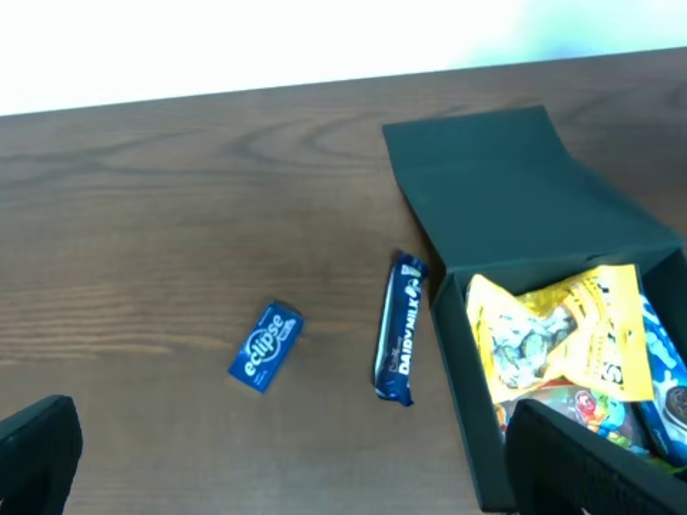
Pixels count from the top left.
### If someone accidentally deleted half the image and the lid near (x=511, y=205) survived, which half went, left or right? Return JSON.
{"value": "left"}

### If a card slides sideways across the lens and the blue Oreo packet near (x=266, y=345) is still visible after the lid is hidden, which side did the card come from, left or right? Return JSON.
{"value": "right"}

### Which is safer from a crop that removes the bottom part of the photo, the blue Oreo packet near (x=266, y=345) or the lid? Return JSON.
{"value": "the lid"}

